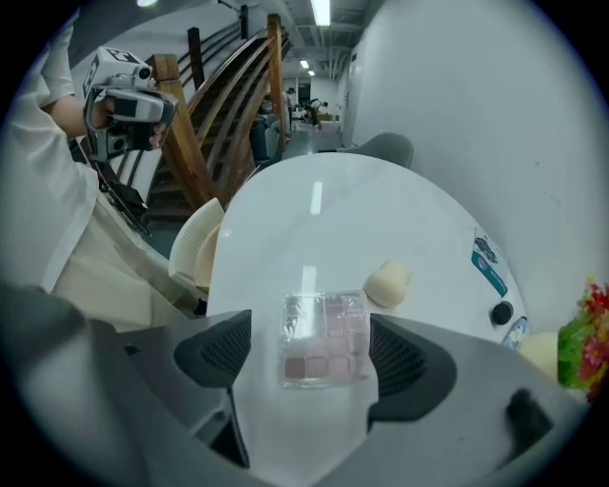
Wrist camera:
Operator: If I'm looking through this camera, how far away is the point at x=301, y=113?
A) 1312 millimetres
B) 2159 millimetres
C) 3554 millimetres
Robot: C
Operator: How far does the point at x=392, y=155 lie from the point of view of this shot?
A) 585 millimetres
B) 2237 millimetres
C) 1144 millimetres
D) 4374 millimetres
Robot: A
Operator: How far is it from the point at x=301, y=113 over to the point at x=240, y=240?
A) 5216 millimetres
B) 1397 millimetres
C) 2168 millimetres
D) 3363 millimetres
Robot: A
Operator: Depth reading at the point at x=279, y=143?
A) 1937 millimetres
B) 3559 millimetres
Robot: A
Operator: Tell me the distance from the viewpoint to the point at x=240, y=240.
A) 19 millimetres
B) 90 millimetres
C) 41 millimetres
D) 195 millimetres
Robot: D
Operator: The point at x=255, y=219 closer than the point at x=268, y=311?
A) No
B) Yes
Robot: A
Operator: What's the depth of the point at x=269, y=139 in this frame?
A) 371 millimetres
B) 1671 millimetres
C) 1012 millimetres
D) 613 millimetres
Robot: B
